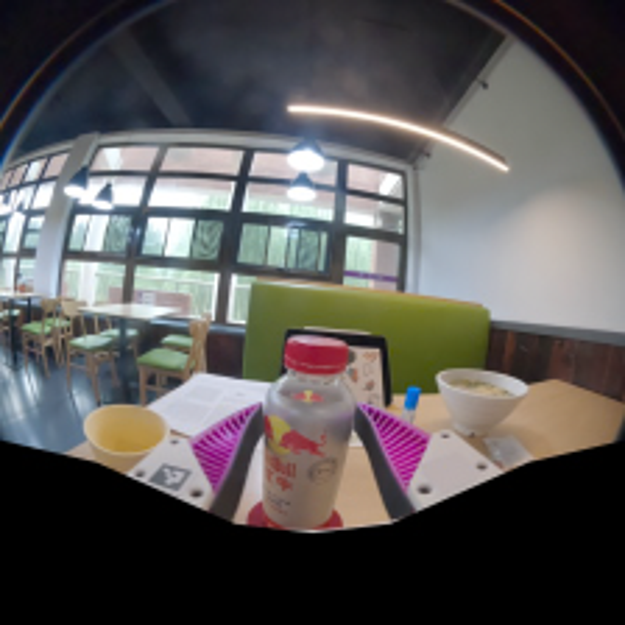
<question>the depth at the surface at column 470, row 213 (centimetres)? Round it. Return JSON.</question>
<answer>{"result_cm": 160}</answer>
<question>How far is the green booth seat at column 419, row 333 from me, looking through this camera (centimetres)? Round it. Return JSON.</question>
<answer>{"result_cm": 108}</answer>
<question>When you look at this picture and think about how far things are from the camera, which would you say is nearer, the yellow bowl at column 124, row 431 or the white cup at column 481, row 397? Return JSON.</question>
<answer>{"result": "yellow bowl"}</answer>
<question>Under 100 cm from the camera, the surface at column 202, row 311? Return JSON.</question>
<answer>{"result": false}</answer>
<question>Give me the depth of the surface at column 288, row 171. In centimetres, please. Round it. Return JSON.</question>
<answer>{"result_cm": 270}</answer>
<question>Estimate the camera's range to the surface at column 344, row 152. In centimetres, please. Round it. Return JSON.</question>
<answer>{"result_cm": 262}</answer>
